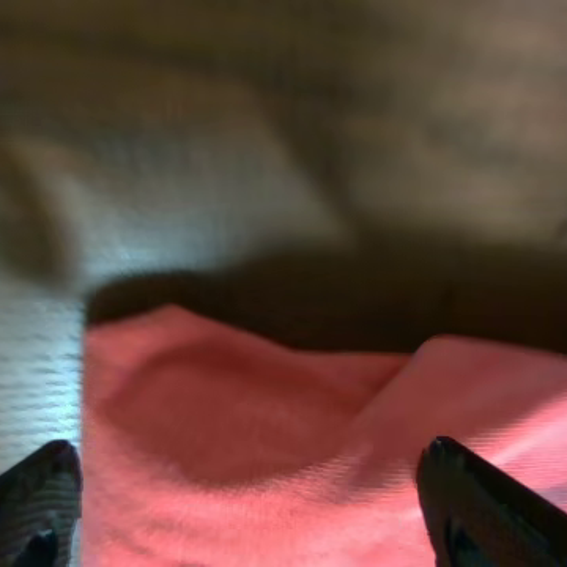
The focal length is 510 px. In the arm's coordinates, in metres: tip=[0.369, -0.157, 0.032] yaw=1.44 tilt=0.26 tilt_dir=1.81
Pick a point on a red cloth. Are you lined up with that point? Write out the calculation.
Red cloth: pixel (255, 440)
Where the gripper would land: (219, 386)
Gap right in the picture: about 0.006 m
Gap up in the picture: about -0.009 m
Picture right, in the arm's axes = (cos(yaw), sin(yaw)) = (cos(1.44), sin(1.44)) = (0.130, 0.991)
Picture up, in the arm's axes = (-sin(yaw), cos(yaw)) = (-0.991, 0.130)
Move = gap right * picture right + gap up * picture up = 0.006 * (0.130, 0.991) + (-0.009) * (-0.991, 0.130) = (0.010, 0.005) m
New position = tip + move = (0.369, -0.157) + (0.010, 0.005) = (0.379, -0.152) m
Length of the move = sqrt(0.010^2 + 0.005^2) = 0.011 m
Lined up (within 0.02 m)? 0.011 < 0.02, so yes
